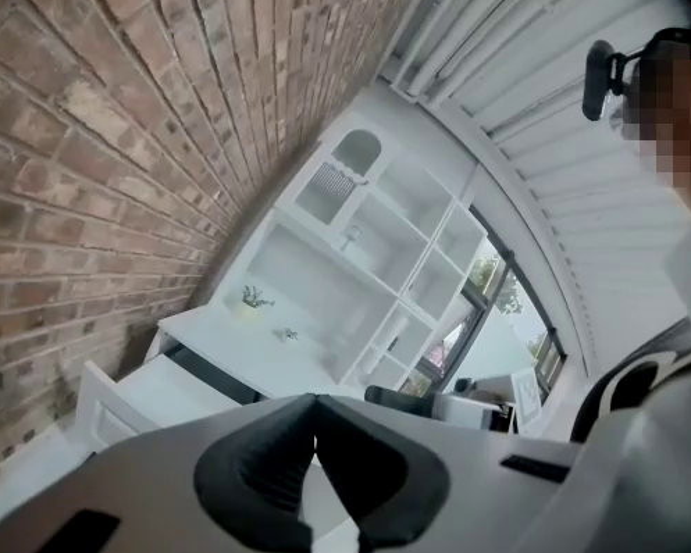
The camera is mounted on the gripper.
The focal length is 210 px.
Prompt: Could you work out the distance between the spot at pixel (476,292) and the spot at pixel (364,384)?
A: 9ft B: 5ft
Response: B

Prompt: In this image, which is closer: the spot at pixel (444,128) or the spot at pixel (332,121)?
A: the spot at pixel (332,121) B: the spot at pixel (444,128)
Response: A

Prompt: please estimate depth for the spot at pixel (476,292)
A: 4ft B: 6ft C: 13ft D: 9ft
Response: B

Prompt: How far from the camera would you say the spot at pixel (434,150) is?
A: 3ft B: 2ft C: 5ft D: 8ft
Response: C

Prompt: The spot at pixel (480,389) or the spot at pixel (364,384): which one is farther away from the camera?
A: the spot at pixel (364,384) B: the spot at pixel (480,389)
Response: A

